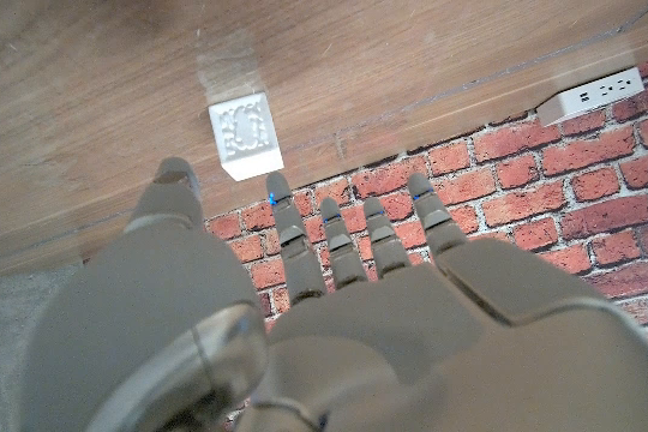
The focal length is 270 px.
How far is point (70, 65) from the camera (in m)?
0.160
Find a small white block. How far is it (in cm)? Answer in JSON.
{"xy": [240, 115], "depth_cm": 23.9}
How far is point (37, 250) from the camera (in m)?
0.525
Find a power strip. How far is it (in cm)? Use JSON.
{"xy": [619, 85], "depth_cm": 50.0}
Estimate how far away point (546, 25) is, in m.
0.274
